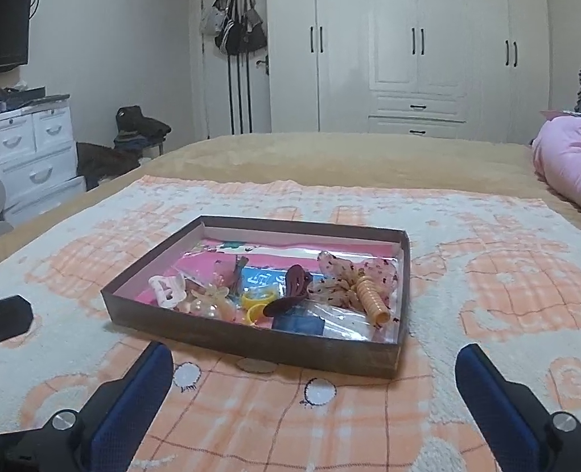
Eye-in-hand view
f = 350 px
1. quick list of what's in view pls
A shallow brown box of small colourful items on a patterned cloth, white wardrobes, a white drawer unit, hanging bags, a pink bundle at the right edge and dark gripper parts in front.
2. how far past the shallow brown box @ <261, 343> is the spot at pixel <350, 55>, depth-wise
Roughly 2.20 m
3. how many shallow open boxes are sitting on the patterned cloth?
just one
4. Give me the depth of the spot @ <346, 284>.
Roughly 0.35 m
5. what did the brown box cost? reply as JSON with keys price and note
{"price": null, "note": "can't tell the price from the photo"}
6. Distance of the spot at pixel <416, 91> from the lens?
Roughly 2.48 m
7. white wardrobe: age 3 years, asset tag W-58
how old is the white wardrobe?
The white wardrobe is 3 years old.
